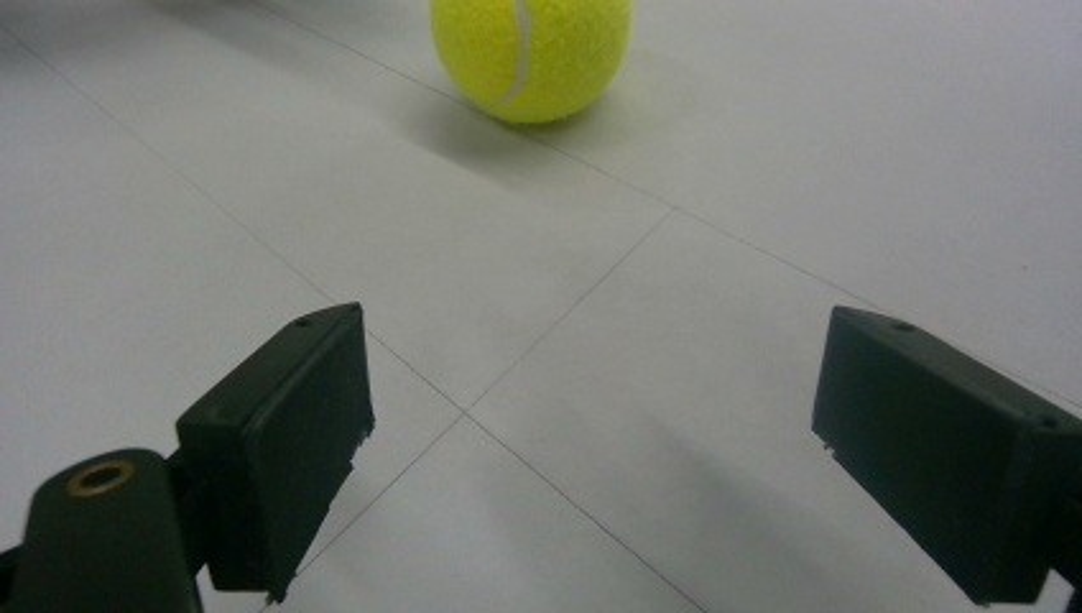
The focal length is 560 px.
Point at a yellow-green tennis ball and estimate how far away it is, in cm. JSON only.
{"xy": [532, 52], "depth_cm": 16.2}
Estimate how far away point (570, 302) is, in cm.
15.4
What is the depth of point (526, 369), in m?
0.14
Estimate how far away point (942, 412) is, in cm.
6.9
